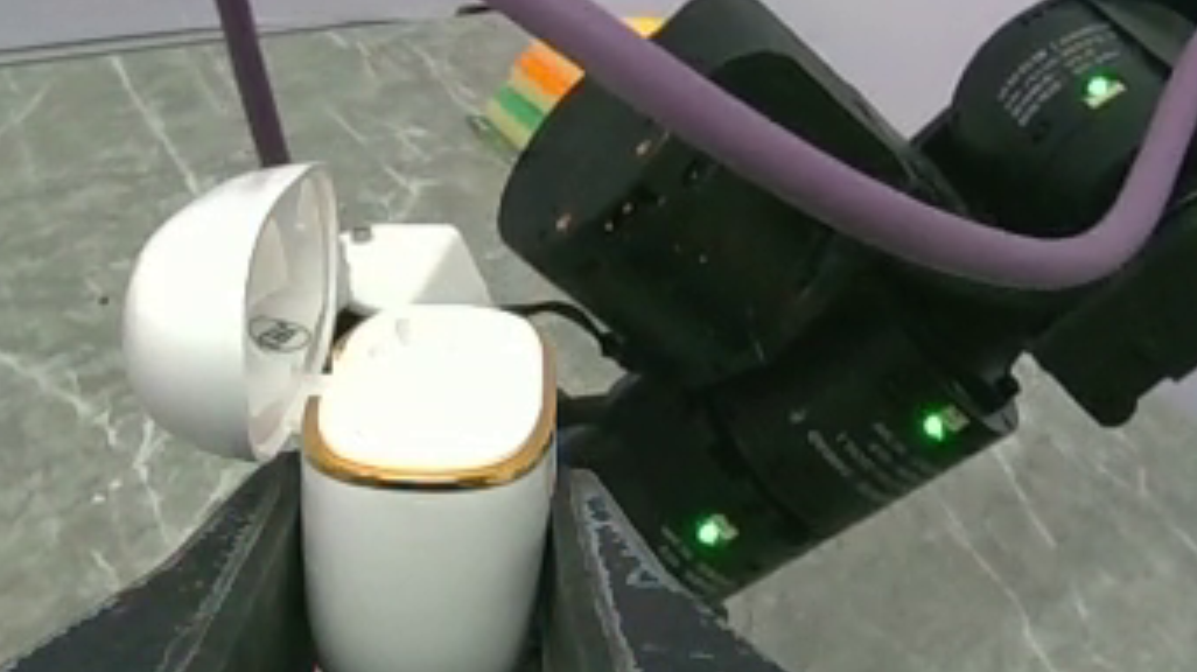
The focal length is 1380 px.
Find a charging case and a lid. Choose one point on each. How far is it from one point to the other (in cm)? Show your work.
Charging case: at (425, 425), depth ≈ 12.0 cm
Lid: at (232, 292), depth ≈ 11.6 cm
Difference in the image plane ≈ 2.0 cm
Depth difference = 12.0 - 11.6 = 0.4 cm
Distance = √(difference in the image plane² + depth difference²) = √(2.0² + 0.4²) = 2.0 cm
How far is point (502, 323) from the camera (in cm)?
13.8
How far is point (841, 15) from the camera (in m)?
0.88
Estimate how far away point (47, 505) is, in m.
0.49
